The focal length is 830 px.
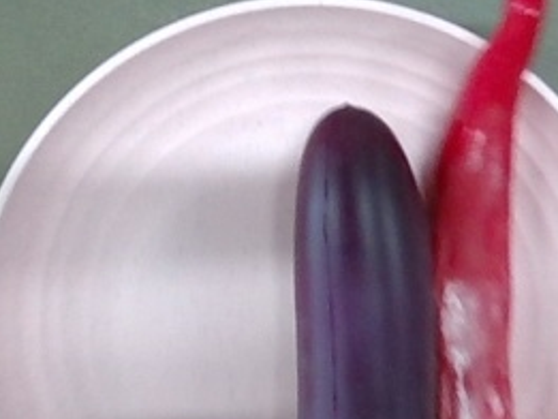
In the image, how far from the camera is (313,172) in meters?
0.202

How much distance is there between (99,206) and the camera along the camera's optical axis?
253 mm

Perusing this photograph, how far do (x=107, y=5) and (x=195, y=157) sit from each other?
0.171 ft

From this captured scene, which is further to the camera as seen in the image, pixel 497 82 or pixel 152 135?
pixel 152 135

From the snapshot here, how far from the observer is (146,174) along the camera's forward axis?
0.834ft

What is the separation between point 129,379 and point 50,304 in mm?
34

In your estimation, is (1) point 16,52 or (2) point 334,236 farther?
(1) point 16,52

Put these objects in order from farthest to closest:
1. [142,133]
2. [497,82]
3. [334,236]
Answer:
1. [142,133]
2. [497,82]
3. [334,236]

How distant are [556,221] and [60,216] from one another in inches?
5.84

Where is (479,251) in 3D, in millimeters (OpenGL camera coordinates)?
(58, -12, -233)

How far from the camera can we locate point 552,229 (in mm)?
248

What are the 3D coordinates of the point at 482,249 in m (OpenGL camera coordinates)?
(0.058, -0.011, -0.233)

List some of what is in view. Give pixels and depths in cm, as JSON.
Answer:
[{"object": "plate", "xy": [150, 313], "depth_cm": 25.9}]

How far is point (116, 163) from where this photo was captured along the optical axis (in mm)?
251

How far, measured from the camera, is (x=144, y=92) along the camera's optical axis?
9.62 inches

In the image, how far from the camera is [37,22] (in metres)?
0.259

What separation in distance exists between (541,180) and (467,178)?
0.030 meters

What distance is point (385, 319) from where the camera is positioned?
188 mm
